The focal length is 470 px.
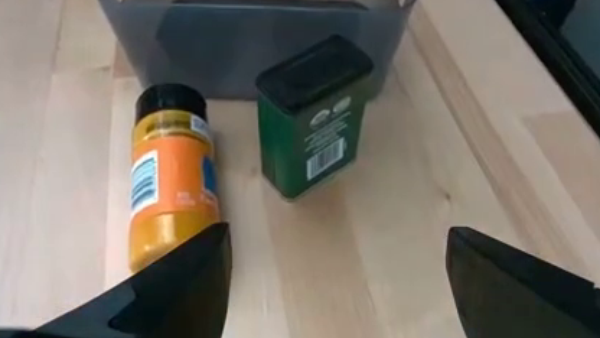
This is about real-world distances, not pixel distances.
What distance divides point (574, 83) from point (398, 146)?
0.155 meters

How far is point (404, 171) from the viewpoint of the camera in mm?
308

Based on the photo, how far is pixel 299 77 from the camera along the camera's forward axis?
0.791 feet

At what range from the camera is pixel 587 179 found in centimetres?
30.8

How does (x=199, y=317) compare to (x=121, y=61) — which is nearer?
(x=199, y=317)

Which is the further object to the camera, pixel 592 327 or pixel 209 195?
pixel 209 195

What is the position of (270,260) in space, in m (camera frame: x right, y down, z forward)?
(-0.017, 0.052, 0.267)

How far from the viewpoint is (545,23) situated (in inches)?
15.92

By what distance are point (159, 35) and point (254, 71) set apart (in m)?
0.066

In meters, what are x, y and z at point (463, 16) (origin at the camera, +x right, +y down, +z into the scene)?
(0.143, -0.133, 0.410)

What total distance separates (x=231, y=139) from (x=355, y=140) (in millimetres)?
85

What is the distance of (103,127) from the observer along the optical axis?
0.323 meters

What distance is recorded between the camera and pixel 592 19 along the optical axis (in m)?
1.754

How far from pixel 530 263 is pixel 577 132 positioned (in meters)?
0.296

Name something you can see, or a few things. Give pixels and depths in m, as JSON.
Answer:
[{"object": "orange bottle", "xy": [169, 184], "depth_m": 0.238}, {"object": "dark green tin", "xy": [310, 111], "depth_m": 0.243}, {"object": "empty grey bin", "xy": [254, 16], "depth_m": 0.278}]

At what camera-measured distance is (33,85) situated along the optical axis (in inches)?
13.61

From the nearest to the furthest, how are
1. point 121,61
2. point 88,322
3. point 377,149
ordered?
1. point 88,322
2. point 377,149
3. point 121,61

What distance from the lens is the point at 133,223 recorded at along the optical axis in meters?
0.235
